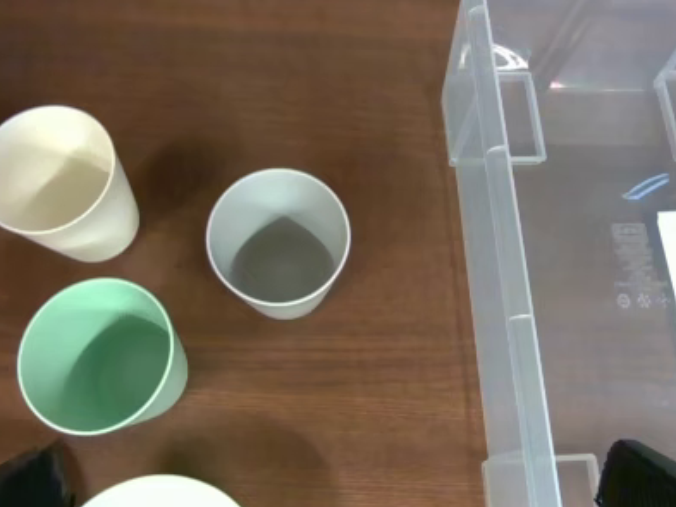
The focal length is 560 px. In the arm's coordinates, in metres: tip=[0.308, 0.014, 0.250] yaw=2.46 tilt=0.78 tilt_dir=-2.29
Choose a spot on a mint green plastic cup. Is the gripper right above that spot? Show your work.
Mint green plastic cup: at (100, 353)
Where the gripper would land: (324, 465)
Error right in the image: about -0.139 m
Error up in the image: about 0.065 m
Image right, in the arm's axes = (cos(yaw), sin(yaw)) = (cos(2.46), sin(2.46)) = (-0.777, 0.630)
Image up, in the arm's axes = (-sin(yaw), cos(yaw)) = (-0.630, -0.777)
Move = error right * image right + error up * image up = -0.139 * (-0.777, 0.630) + 0.065 * (-0.630, -0.777) = (0.067, -0.138) m
New position = tip + move = (0.308, 0.014) + (0.067, -0.138) = (0.375, -0.124) m
Distance to move = sqrt(0.067^2 + (-0.138)^2) = 0.153 m
Lined up (within 0.02 m)? 0.153 >= 0.02, so no
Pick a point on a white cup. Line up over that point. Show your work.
White cup: at (279, 224)
Where the gripper would land: (324, 465)
Error right in the image: about -0.031 m
Error up in the image: about 0.148 m
Image right, in the arm's axes = (cos(yaw), sin(yaw)) = (cos(2.46), sin(2.46)) = (-0.777, 0.630)
Image up, in the arm's axes = (-sin(yaw), cos(yaw)) = (-0.630, -0.777)
Move = error right * image right + error up * image up = -0.031 * (-0.777, 0.630) + 0.148 * (-0.630, -0.777) = (-0.069, -0.135) m
New position = tip + move = (0.308, 0.014) + (-0.069, -0.135) = (0.239, -0.121) m
Distance to move = sqrt((-0.069)^2 + (-0.135)^2) = 0.152 m
Lined up before moving (within 0.02 m)? 0.152 >= 0.02, so no
